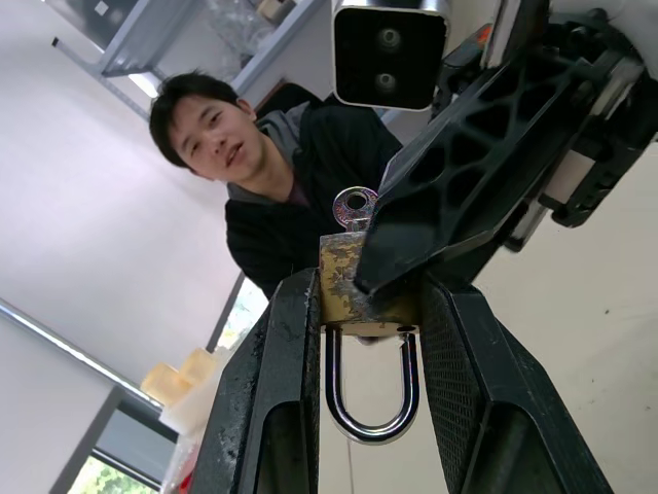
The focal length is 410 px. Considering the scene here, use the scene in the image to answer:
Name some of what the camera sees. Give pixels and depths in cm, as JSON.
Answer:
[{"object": "small yellow-brass padlock", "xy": [354, 290], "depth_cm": 9.2}]

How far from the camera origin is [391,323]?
0.294 feet

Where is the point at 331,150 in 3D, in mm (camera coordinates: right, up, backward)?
(6, 212, -879)

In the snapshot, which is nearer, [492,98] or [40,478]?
[492,98]

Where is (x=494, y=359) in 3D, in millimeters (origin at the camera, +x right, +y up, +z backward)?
(26, -17, -64)

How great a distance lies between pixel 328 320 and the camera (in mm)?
89

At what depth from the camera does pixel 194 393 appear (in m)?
0.661

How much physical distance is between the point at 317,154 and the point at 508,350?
0.851 m

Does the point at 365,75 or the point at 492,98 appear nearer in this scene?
the point at 492,98

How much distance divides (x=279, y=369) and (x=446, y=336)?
0.101 ft

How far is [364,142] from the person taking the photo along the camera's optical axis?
34.43 inches

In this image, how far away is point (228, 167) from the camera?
857mm

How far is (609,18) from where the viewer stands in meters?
0.103

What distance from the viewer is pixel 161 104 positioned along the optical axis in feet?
2.760

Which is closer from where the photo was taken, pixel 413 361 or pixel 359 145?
pixel 413 361

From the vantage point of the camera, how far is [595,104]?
0.341 feet
